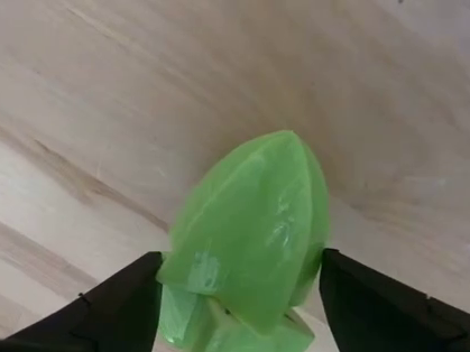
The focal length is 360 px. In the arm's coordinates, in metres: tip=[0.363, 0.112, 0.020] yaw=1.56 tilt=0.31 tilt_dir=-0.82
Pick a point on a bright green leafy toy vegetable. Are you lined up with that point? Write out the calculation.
Bright green leafy toy vegetable: pixel (249, 231)
Spot straight below the gripper: (238, 265)
Error right in the picture ≈ 0.003 m
Error up in the picture ≈ 0.016 m
Picture right, in the arm's axes = (cos(yaw), sin(yaw)) = (cos(1.56), sin(1.56)) = (0.011, 1.000)
Picture up, in the arm's axes = (-sin(yaw), cos(yaw)) = (-1.000, 0.011)
Move = error right · picture right + error up · picture up = 0.003 · (0.011, 1.000) + 0.016 · (-1.000, 0.011) = (-0.016, 0.003) m
Goal = tip + move = (0.363, 0.112) + (-0.016, 0.003) = (0.347, 0.115) m
Distance to move = √((-0.016)² + 0.003²) = 0.016 m
Lined up (within 0.02 m)? 0.016 < 0.02, so yes
